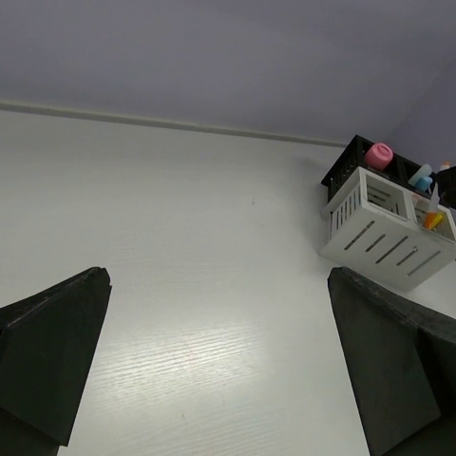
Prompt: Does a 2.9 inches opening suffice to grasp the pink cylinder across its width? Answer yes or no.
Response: yes

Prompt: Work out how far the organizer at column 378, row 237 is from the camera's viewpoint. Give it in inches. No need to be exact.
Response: 24 inches

